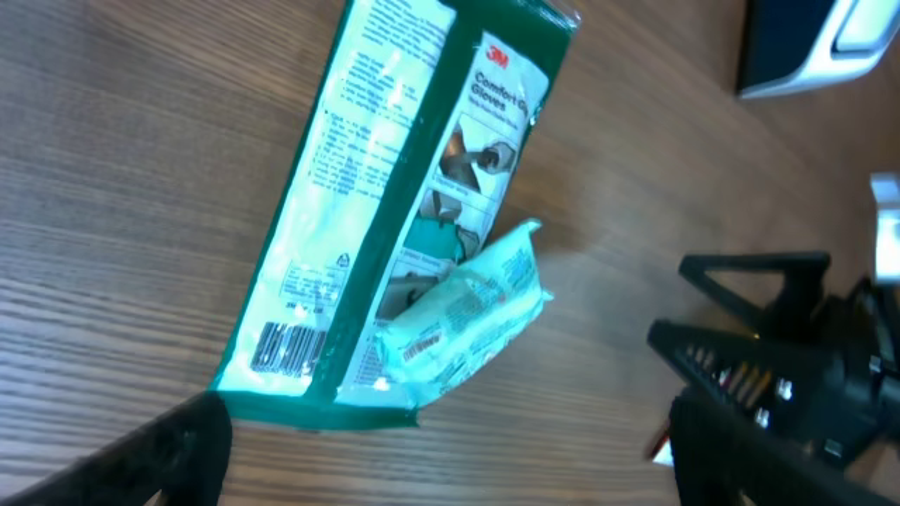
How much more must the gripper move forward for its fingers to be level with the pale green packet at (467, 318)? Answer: 0.158 metres
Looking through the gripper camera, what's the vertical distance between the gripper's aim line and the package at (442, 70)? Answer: Up 0.052 metres
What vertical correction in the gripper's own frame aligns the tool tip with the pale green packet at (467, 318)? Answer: Down 0.082 metres
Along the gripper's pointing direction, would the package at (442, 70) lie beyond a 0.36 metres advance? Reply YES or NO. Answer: NO
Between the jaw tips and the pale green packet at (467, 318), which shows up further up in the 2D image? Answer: The pale green packet at (467, 318)
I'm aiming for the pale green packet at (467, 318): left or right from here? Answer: Right
